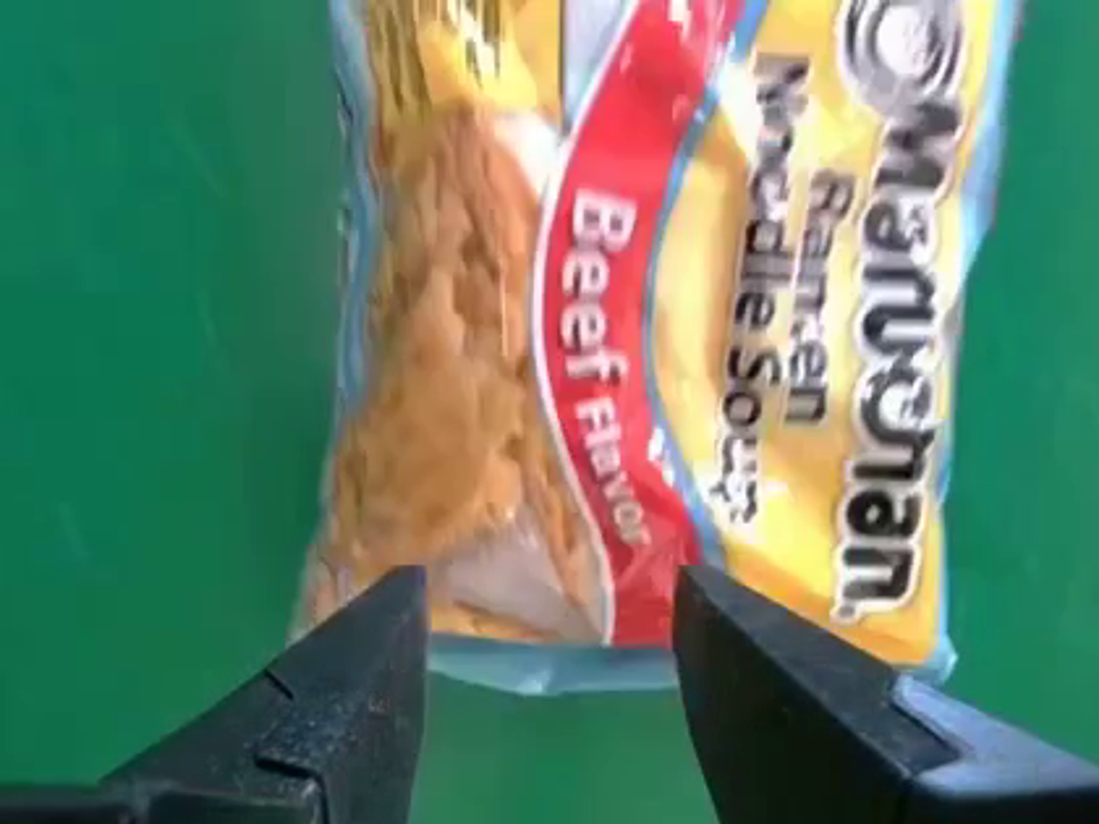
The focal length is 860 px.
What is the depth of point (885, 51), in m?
0.12
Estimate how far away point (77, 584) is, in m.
0.18
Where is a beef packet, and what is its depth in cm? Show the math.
Location: (676, 341)
Opposite edges: (353, 325), (957, 356)
Size in pixels = sqrt((957 - 353)**2 + (356 - 325)**2) = 605 px
Real size ~ 9.3 cm
Depth = focal length * real size / size in pixels = 860 * 9.3 / 605 = 13.2 cm
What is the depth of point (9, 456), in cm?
17.7
